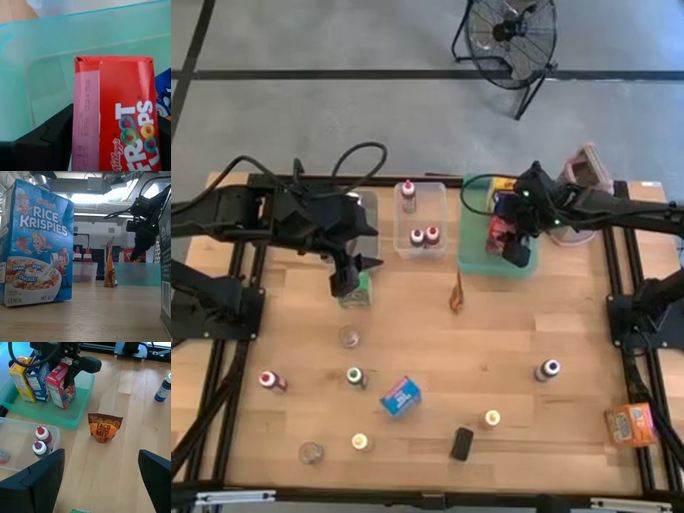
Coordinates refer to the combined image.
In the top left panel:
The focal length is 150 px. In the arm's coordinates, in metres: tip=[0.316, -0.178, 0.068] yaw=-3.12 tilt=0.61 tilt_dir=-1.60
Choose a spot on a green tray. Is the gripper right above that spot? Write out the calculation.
Green tray: pixel (11, 71)
Going straight down, the gripper lands at: (105, 110)
Offset right in the picture: about -0.094 m
Offset up in the picture: about 0.044 m
Picture right, in the arm's axes = (cos(yaw), sin(yaw)) = (cos(-3.12), sin(-3.12)) = (-1.000, -0.022)
Picture up, in the arm's axes = (-sin(yaw), cos(yaw)) = (0.022, -1.000)
Move = offset right * picture right + offset up * picture up = -0.094 * (-1.000, -0.022) + 0.044 * (0.022, -1.000) = (0.095, -0.042) m
Target = tip + move = (0.316, -0.178) + (0.095, -0.042) = (0.411, -0.220) m
Length of the move = sqrt(0.095^2 + (-0.042)^2) = 0.104 m
Lined up (within 0.02 m)? 0.104 >= 0.02, so no
